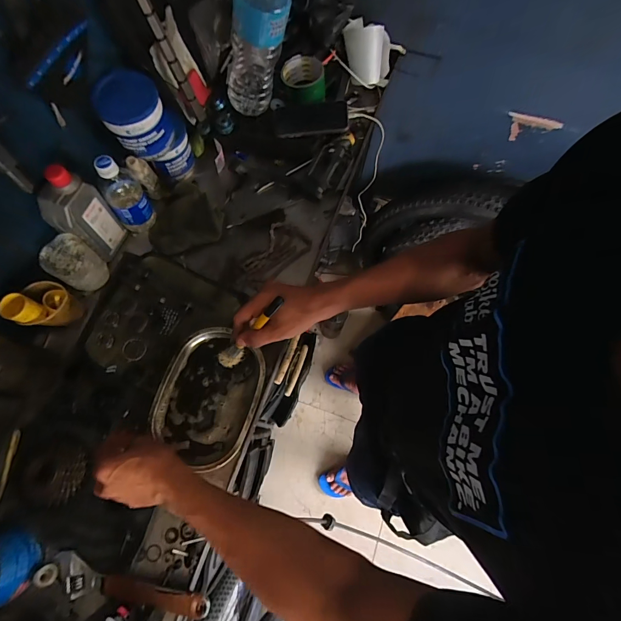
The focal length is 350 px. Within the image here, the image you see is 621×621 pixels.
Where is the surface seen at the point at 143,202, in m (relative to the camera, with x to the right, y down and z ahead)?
(-0.305, -0.197, 0.633)

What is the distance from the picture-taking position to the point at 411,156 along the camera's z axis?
114.6cm

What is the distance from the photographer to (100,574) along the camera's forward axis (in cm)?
49.3

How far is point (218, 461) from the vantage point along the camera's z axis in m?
0.535

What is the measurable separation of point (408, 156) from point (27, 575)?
4.301 ft

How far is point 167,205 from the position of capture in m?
0.675

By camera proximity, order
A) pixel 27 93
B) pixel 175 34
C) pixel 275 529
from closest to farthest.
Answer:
pixel 275 529 < pixel 27 93 < pixel 175 34

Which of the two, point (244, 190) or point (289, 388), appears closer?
point (244, 190)

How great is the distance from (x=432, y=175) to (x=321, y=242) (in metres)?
0.756

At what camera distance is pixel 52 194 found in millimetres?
529

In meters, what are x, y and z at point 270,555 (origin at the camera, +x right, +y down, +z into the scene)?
(-0.040, 0.242, 0.342)

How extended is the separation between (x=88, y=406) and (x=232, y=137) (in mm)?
573

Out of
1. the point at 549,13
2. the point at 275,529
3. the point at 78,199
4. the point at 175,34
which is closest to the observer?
the point at 275,529

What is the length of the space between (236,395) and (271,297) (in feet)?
0.647

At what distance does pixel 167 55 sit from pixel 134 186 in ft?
0.744

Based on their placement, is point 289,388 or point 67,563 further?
point 289,388

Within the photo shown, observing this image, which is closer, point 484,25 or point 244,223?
point 244,223

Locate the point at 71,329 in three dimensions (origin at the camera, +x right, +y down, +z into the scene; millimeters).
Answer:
(-421, 33, 610)

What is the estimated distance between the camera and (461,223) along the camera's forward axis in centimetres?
109.2

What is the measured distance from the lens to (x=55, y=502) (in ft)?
1.724

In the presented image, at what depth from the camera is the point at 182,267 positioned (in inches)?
26.13

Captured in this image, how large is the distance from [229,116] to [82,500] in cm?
74.2

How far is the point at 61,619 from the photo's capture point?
1.599 feet
